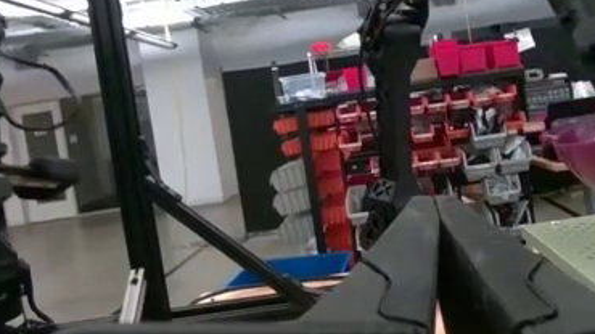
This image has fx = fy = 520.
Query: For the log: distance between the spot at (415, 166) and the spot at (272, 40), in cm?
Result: Close to 323.1 cm.
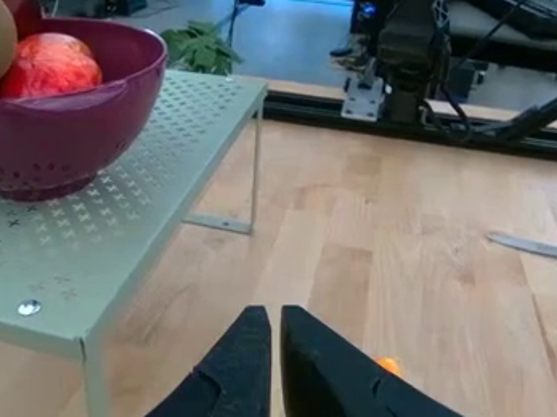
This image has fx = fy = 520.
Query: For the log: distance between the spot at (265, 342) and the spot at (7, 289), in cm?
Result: Close to 16.4 cm.
